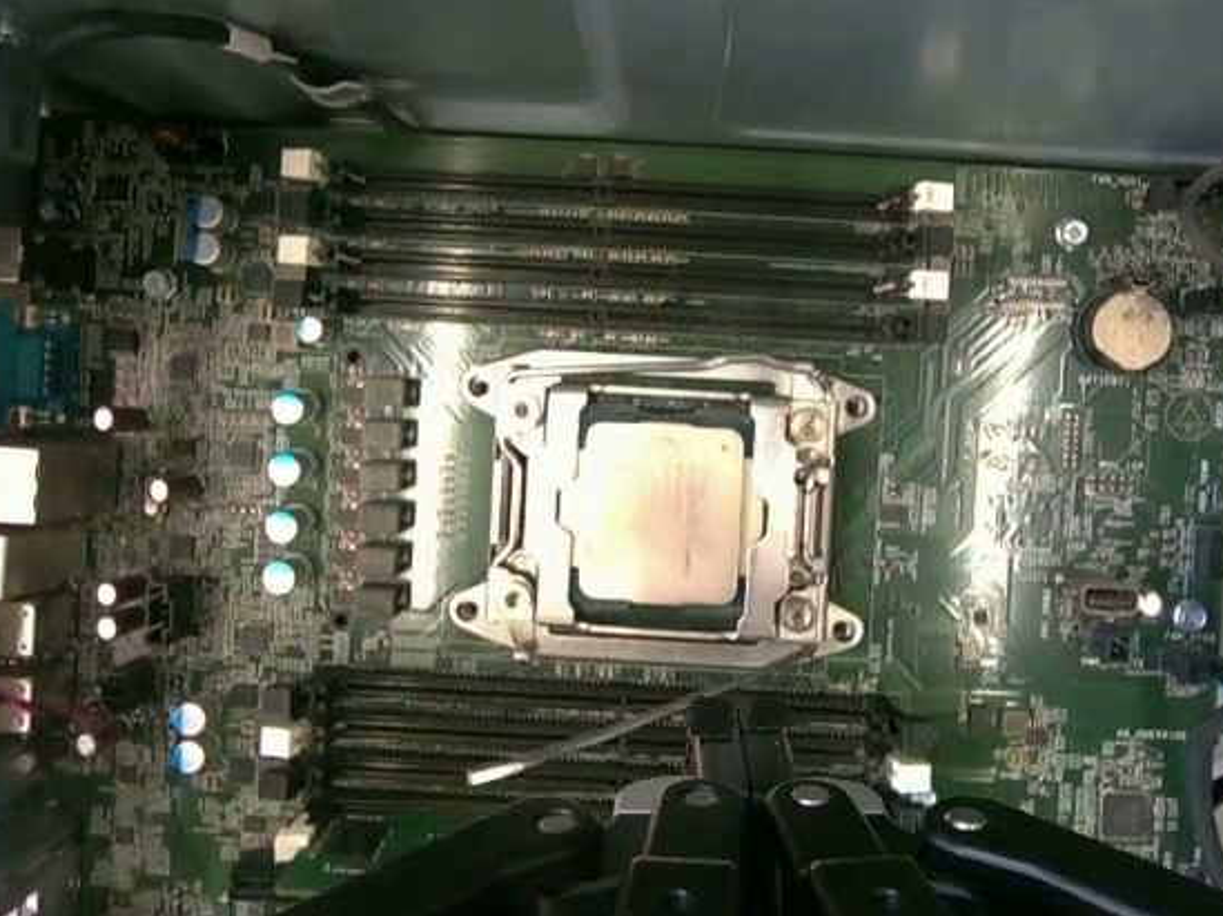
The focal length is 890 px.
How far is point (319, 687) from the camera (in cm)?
20.8
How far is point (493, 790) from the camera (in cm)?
21.4
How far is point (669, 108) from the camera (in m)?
0.20
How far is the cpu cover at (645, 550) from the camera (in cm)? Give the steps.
Physical span ~ 7.6 cm
Opposite edges: (640, 663), (656, 356)
Span in the image = sqrt((656 - 640)**2 + (663 - 356)**2) = 307 px
Distance = focal length * physical span / span in the image = 890 * 7.6 / 307 = 22.0 cm
